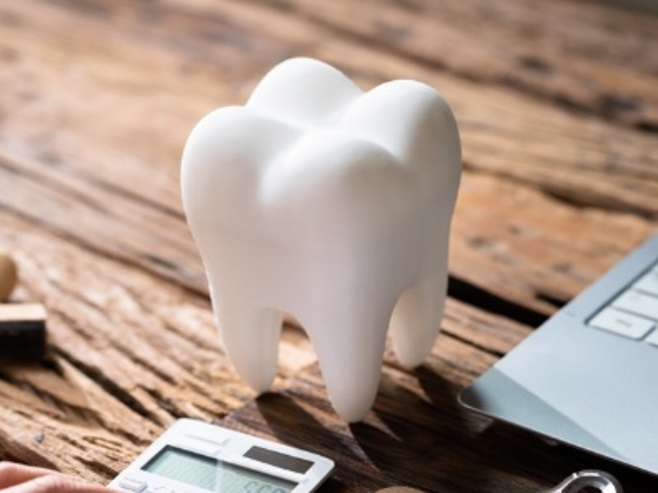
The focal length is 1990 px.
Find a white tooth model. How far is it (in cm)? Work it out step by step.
Pixel: (325, 222)
Opposite edges: (319, 62), (345, 418)
Size in pixels = √((345 - 319)² + (418 - 62)²) = 357 px
Actual size ≈ 15.3 cm
Depth = focal length · actual size / size in pixels = 1990 · 15.3 / 357 = 85.3 cm
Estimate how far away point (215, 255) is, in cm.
87.3
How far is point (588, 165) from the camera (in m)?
1.211
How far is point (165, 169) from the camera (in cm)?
119.0
